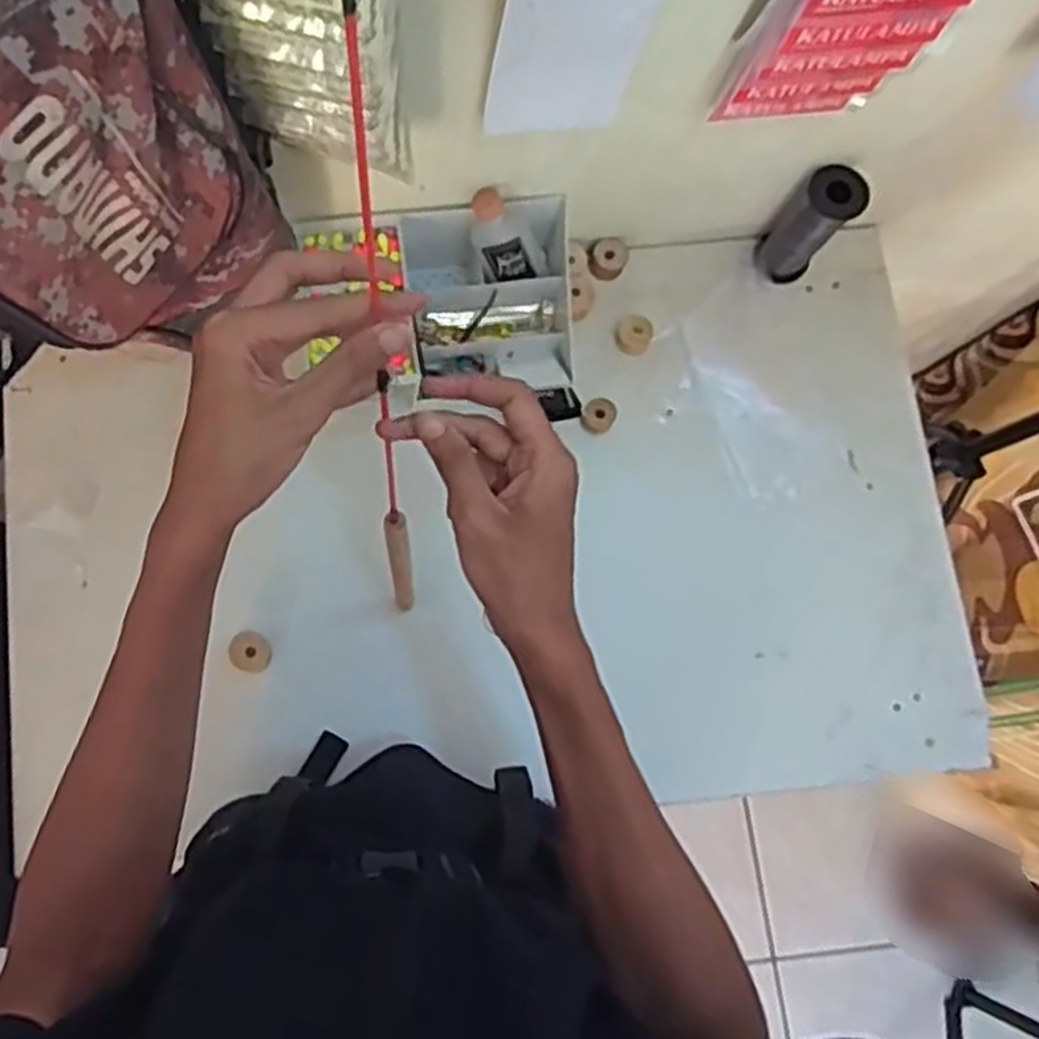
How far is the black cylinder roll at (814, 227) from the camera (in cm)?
80.7
